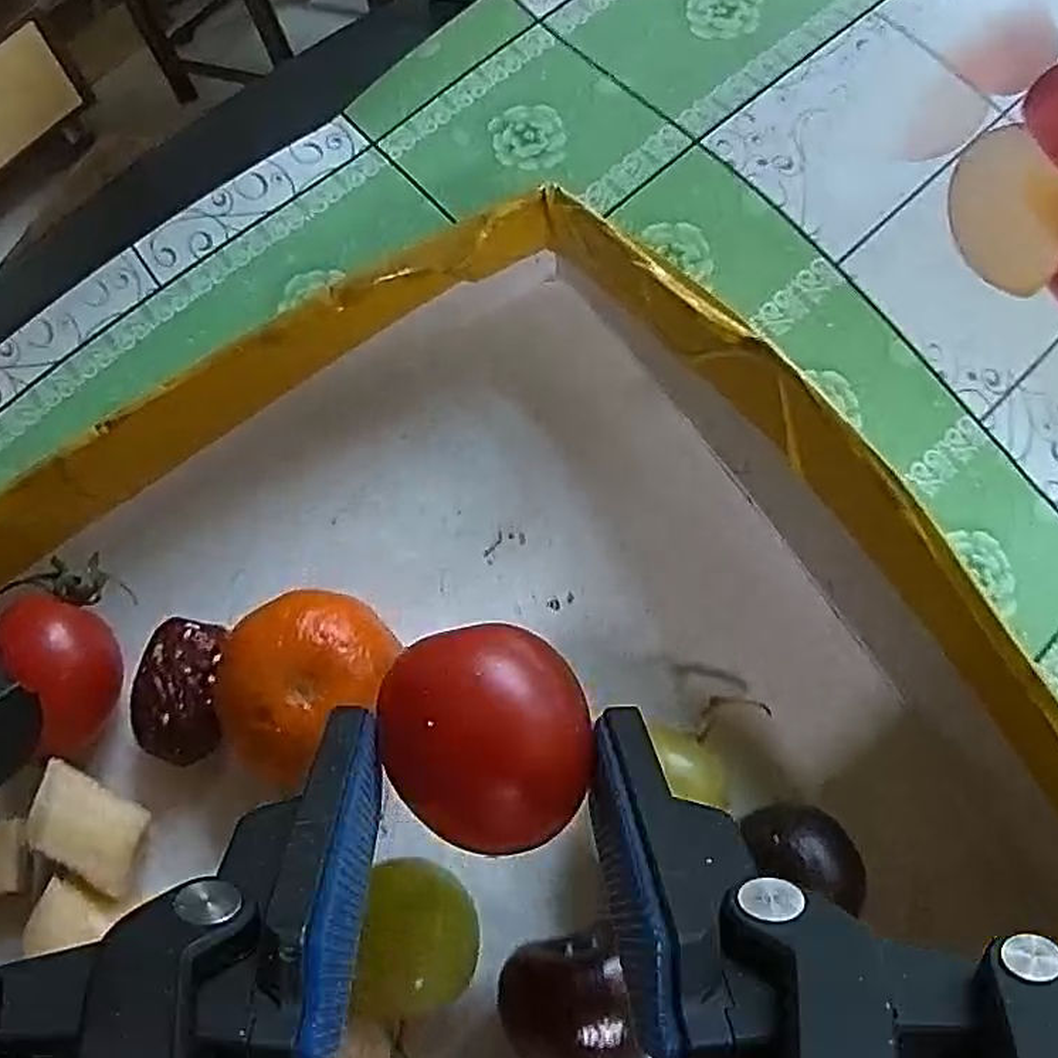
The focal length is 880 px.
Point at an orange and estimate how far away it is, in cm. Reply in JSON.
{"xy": [307, 655], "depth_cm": 14.5}
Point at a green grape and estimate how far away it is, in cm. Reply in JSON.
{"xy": [417, 943], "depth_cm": 13.2}
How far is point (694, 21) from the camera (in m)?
0.203
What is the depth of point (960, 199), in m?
0.177
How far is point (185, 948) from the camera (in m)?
0.071
